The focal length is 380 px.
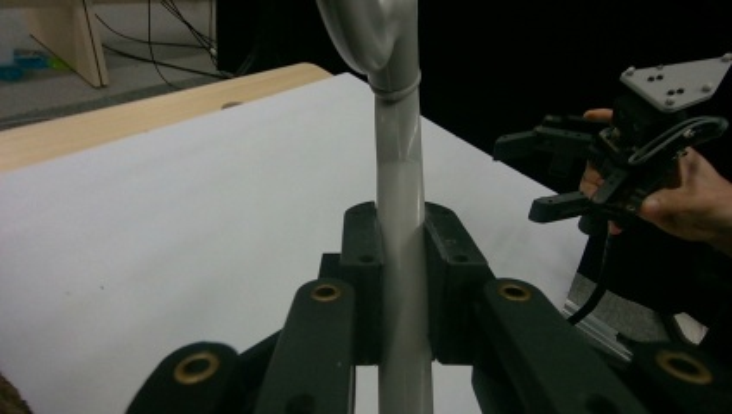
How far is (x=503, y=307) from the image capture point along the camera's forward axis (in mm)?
69

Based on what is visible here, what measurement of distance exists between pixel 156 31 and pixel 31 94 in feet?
2.161

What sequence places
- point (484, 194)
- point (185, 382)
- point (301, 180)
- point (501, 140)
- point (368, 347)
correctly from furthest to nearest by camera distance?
point (484, 194) > point (301, 180) > point (501, 140) > point (368, 347) > point (185, 382)

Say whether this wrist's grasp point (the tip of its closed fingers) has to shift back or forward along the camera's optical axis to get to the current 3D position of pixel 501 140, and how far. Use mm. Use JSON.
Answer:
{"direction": "forward", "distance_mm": 229}

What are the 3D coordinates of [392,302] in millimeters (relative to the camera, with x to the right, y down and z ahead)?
(7, 24, 92)

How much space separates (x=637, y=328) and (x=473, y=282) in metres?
1.630

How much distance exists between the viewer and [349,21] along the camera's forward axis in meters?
0.076

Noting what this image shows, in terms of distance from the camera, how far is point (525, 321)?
0.213 ft

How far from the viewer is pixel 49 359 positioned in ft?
0.835

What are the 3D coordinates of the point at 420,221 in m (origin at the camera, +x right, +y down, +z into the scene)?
(0.016, 0.004, 0.105)

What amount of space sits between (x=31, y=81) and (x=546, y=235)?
194.0 centimetres

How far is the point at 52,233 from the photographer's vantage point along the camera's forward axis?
322 mm

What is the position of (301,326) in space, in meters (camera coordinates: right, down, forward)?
(-0.011, 0.021, 0.064)

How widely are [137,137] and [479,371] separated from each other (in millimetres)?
476

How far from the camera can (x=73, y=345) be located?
0.264 meters

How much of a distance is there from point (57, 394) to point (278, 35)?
1.457 meters

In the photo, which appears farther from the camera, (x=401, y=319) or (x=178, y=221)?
(x=178, y=221)

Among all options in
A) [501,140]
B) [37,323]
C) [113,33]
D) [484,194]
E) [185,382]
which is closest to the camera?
[185,382]

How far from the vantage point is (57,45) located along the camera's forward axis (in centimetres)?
158.8

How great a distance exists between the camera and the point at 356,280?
0.081m

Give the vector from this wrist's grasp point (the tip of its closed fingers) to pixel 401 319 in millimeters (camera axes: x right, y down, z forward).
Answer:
(-2, 21, -22)

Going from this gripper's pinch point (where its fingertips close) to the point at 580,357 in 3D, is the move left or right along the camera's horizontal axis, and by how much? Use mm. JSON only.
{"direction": "right", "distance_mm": 22}

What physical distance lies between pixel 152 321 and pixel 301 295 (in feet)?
0.908

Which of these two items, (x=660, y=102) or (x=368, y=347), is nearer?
(x=368, y=347)

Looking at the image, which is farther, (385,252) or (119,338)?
(119,338)

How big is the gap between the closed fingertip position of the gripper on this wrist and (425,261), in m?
0.017

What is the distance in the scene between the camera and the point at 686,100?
0.892 ft
